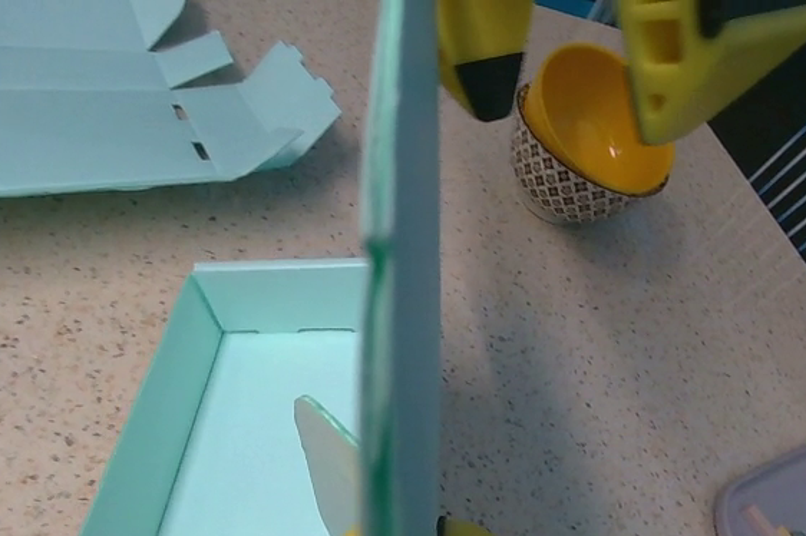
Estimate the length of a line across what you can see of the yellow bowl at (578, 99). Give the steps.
Real size ≈ 10.6 cm
Opposite edges: (553, 53), (634, 193)
Size in pixels = sqrt((634 - 553)^2 + (193 - 53)^2) = 162 px
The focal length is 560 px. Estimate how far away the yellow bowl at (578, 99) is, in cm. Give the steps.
Distance from the camera = focal length * real size / size in pixels = 560 * 10.6 / 162 = 36.6 cm
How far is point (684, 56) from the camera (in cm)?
11.2
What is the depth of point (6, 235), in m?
0.264
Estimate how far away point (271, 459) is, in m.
0.222
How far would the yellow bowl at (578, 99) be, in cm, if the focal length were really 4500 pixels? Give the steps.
Distance from the camera = focal length * real size / size in pixels = 4500 * 10.6 / 162 = 294.4 cm
